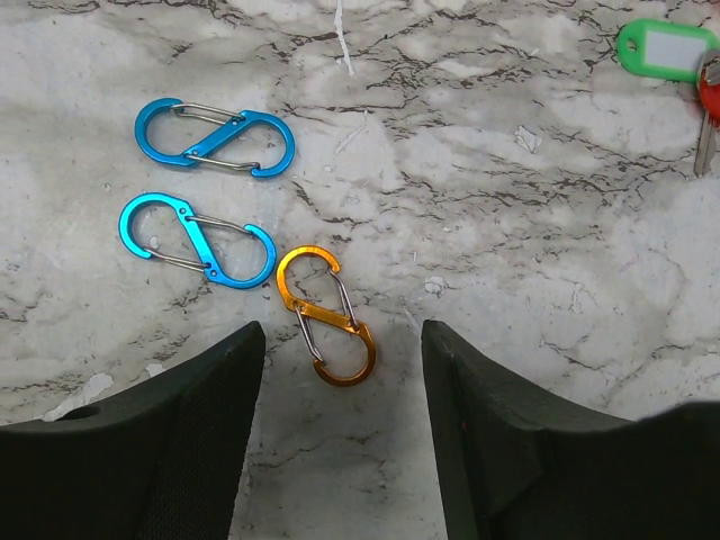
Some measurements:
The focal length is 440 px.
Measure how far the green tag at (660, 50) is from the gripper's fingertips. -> 17.3cm
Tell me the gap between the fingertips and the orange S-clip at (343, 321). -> 0.4cm
